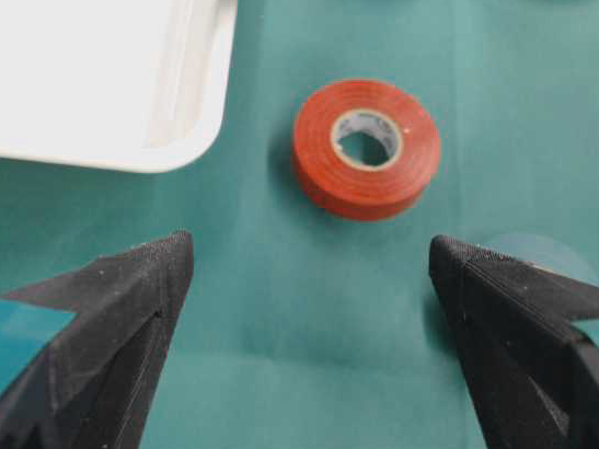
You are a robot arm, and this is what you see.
- the spot at pixel (22, 380) ↔ the red roll at (365, 148) distance: 286 millimeters
- lens-to-red roll at (365, 148) distance: 359 millimeters
- the spot at pixel (118, 149) depth value: 294 millimeters
- distance from camera to the spot at pixel (383, 221): 341 millimeters
